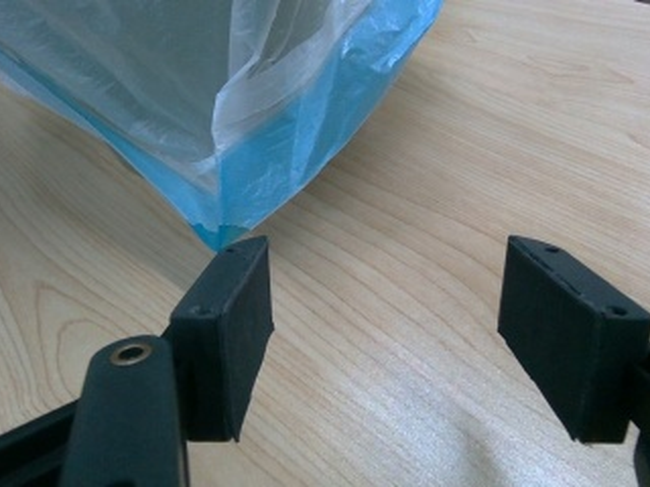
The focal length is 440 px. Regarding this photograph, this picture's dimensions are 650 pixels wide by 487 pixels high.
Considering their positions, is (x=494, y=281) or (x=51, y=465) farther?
(x=494, y=281)

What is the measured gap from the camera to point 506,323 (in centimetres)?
10.2

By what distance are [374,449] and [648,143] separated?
187 mm

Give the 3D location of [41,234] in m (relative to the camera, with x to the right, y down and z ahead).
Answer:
(-0.134, -0.004, 0.215)

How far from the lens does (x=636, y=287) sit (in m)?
0.15

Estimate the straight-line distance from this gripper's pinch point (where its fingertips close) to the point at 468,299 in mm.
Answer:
60

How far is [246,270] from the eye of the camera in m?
0.09

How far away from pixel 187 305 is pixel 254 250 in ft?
0.09

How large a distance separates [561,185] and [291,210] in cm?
12.0

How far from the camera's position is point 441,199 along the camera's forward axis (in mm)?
192

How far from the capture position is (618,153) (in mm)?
195

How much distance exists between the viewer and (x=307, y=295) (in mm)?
169

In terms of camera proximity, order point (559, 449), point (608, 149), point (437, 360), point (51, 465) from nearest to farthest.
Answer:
point (51, 465) → point (559, 449) → point (437, 360) → point (608, 149)

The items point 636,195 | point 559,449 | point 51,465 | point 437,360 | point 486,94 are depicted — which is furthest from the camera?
point 486,94

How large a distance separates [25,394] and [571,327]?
0.569 feet

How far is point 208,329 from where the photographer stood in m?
0.07

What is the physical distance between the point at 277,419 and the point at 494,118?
0.18 m

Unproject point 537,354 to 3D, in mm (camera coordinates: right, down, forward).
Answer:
(42, 22, 85)

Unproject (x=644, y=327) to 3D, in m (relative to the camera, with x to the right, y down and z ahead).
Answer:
(0.049, 0.013, 0.065)

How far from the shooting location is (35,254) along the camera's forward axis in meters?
0.21

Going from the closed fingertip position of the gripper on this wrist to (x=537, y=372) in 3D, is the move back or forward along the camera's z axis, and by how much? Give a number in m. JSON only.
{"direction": "back", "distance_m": 0.026}

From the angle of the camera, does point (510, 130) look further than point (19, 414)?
Yes

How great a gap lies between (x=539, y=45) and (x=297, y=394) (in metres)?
0.26

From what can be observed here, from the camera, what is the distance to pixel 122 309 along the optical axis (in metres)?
0.18

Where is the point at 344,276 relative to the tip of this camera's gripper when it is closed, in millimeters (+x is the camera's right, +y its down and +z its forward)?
(-7, 7, 60)

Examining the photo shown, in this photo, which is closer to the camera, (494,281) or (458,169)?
(494,281)

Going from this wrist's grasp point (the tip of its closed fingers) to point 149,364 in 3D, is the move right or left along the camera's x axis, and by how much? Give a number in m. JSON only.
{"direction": "left", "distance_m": 0.041}
